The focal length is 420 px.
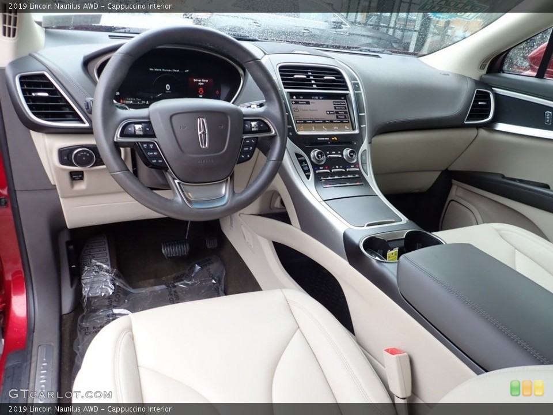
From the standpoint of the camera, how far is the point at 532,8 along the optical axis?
1.66 meters

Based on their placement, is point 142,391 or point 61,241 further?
point 61,241

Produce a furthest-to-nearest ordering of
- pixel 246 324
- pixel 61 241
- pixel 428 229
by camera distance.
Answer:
pixel 428 229, pixel 61 241, pixel 246 324

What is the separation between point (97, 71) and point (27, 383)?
972mm

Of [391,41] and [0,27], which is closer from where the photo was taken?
[0,27]

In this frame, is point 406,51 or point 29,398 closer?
point 29,398

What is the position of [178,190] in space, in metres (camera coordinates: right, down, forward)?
(-0.25, -0.04, 1.05)

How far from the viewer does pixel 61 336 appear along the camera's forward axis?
1.48 m

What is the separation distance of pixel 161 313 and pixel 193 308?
3.0 inches

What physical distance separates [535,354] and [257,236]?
42.9 inches

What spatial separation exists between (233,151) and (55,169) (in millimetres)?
583

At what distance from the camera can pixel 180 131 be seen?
3.37 ft

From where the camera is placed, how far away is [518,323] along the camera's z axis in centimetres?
75

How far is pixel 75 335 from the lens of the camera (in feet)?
5.00

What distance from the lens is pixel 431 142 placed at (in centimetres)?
192

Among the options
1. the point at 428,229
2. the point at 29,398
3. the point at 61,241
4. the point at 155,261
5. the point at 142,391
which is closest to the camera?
the point at 142,391

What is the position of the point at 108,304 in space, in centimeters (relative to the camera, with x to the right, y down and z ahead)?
(-67, 39, 167)

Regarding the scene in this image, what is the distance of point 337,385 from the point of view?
855mm

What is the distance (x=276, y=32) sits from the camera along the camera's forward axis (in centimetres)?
167

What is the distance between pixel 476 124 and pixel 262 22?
43.4 inches

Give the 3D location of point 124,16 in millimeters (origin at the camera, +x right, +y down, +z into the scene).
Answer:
(-501, -630, 1381)

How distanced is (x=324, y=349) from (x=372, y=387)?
129 millimetres

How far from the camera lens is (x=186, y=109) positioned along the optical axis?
1.03 meters
